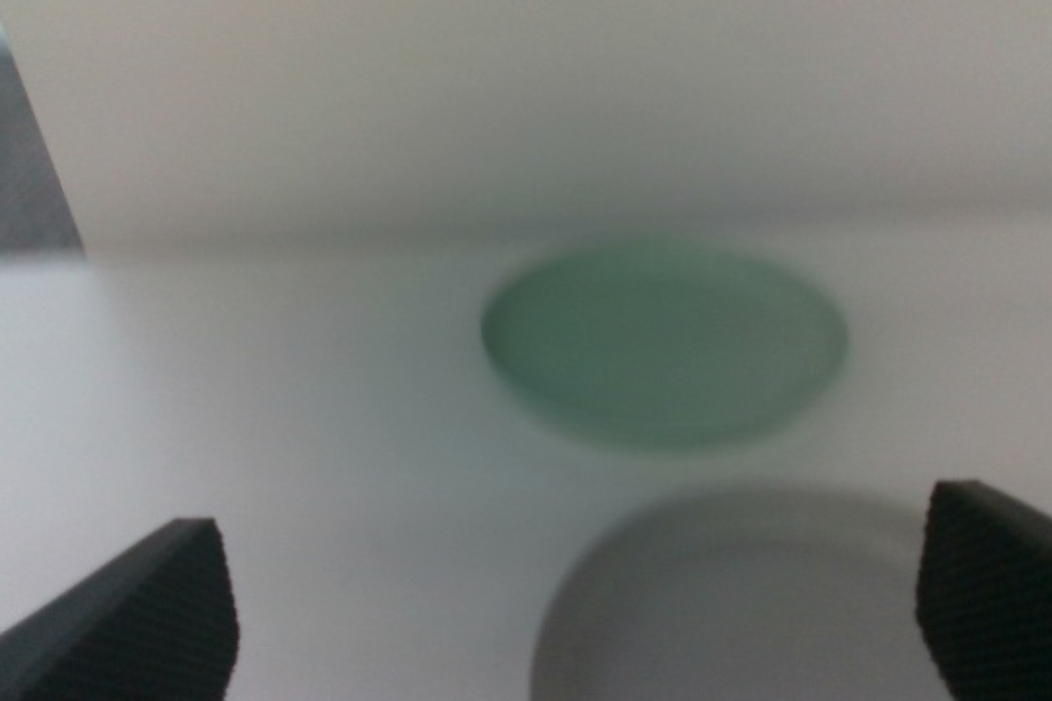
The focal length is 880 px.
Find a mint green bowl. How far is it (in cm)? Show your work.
Pixel: (665, 345)
Endpoints: (484, 343), (848, 343)
Size in the image = 848 - 484 = 364 px
Actual size ≈ 18.6 cm
Distance from the camera = focal length × actual size / size in the image = 880 × 18.6 / 364 = 45.0 cm
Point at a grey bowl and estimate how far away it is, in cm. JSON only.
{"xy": [733, 604], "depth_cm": 32.3}
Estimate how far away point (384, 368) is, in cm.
44.5
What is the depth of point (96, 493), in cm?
37.9
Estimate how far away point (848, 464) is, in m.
0.381
